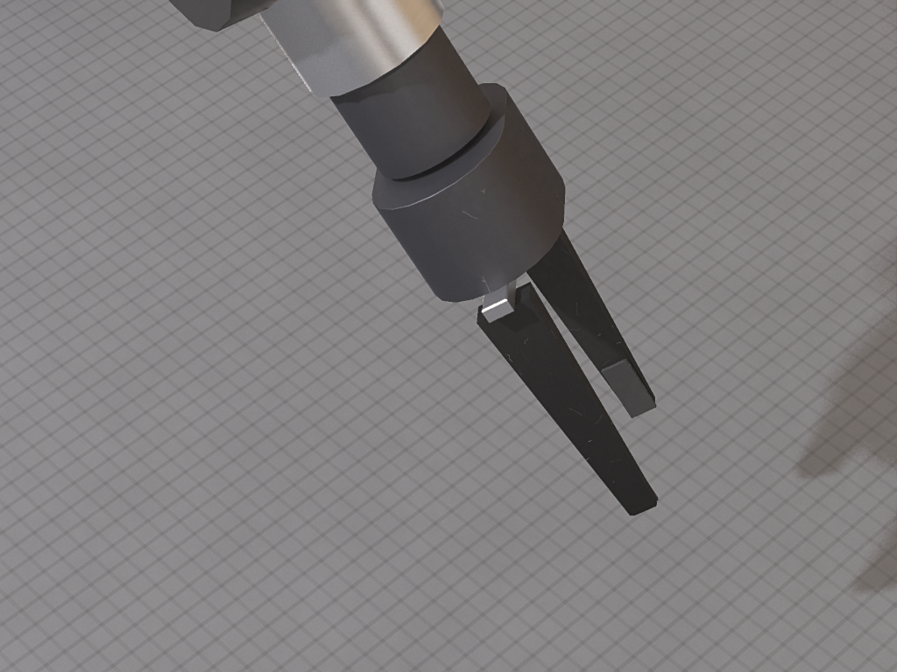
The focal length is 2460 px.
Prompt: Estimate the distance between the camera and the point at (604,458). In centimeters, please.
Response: 92.3 centimeters.

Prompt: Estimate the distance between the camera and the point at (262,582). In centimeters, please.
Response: 103.1 centimeters.

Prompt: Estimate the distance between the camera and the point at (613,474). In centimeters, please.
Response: 92.8 centimeters.

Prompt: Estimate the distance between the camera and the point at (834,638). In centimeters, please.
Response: 101.0 centimeters.

